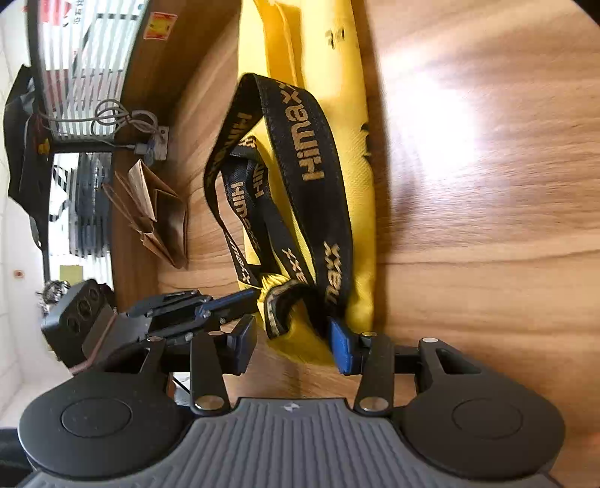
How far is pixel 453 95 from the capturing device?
10.0 cm

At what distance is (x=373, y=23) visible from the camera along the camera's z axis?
0.130 m

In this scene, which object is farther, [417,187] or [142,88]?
[142,88]

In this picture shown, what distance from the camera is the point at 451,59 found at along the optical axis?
9.6cm

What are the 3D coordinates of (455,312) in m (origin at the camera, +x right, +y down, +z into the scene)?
(0.075, 0.025, 0.109)

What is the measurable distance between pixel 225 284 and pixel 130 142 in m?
0.654

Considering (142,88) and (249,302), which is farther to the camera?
(142,88)

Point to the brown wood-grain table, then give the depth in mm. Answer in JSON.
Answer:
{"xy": [487, 225], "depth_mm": 95}

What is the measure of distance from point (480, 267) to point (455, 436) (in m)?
0.083

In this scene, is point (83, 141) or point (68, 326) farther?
point (83, 141)

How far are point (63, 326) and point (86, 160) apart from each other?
76.0 centimetres

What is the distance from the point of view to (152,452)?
3.6cm

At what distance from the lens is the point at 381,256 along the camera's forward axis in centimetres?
14.6

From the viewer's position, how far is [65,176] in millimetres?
654

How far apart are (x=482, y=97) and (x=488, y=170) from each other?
0.035 meters

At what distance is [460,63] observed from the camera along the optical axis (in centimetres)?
9.2

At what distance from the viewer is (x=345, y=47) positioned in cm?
13.8

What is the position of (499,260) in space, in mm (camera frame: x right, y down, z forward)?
(86, 2, 91)
